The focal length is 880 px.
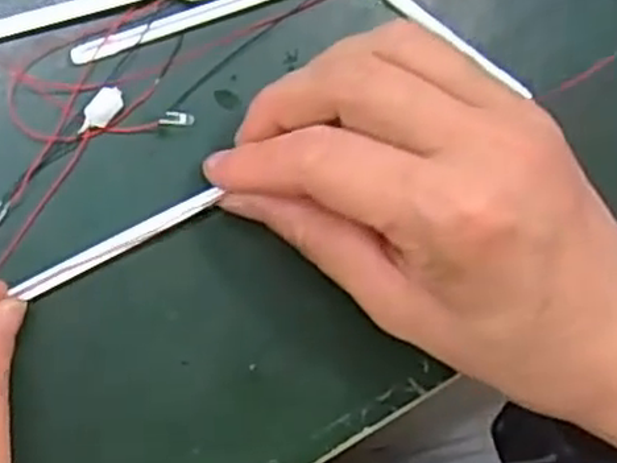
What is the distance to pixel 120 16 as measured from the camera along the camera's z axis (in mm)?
269

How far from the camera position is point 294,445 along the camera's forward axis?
0.929 ft

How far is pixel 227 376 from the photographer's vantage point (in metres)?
0.28

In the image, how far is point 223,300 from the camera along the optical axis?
27.8 centimetres

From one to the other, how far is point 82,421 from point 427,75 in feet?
0.48

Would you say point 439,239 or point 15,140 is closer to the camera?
point 439,239

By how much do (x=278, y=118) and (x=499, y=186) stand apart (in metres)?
0.07

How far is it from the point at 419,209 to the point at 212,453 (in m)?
0.11

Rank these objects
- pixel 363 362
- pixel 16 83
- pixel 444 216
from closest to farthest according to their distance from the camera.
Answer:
pixel 444 216 < pixel 16 83 < pixel 363 362

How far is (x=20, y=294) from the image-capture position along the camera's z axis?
0.25 m

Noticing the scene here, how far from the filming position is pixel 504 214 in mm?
228

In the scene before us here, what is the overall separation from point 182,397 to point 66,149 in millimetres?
86

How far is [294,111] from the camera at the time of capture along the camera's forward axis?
0.25m

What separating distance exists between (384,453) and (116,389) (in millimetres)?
216

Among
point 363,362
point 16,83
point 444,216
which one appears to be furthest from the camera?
point 363,362

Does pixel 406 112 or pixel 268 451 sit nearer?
pixel 406 112

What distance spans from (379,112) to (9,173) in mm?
113

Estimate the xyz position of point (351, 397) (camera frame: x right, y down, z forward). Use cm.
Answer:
(1.3, 5.3, 29.0)

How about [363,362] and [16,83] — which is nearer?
[16,83]

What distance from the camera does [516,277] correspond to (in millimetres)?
234

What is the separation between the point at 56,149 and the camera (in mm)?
265

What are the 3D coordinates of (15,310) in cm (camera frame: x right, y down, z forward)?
(-8.5, 2.3, 24.7)

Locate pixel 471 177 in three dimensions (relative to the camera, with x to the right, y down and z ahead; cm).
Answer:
(4.0, -1.4, 22.9)
